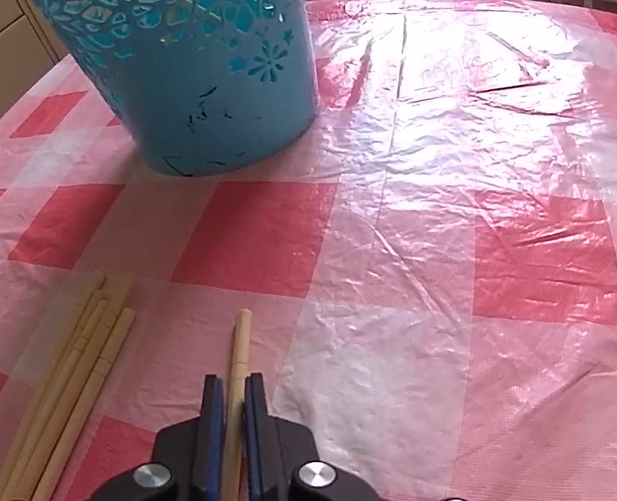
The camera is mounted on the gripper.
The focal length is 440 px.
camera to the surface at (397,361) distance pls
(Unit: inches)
4.8 inches.
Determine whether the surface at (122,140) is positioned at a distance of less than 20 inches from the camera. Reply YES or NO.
YES.
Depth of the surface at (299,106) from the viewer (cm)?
19.6 centimeters.
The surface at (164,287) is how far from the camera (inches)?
6.2 inches.
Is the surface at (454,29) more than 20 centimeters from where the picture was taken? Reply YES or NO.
YES.
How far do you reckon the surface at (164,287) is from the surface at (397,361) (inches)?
3.5 inches.
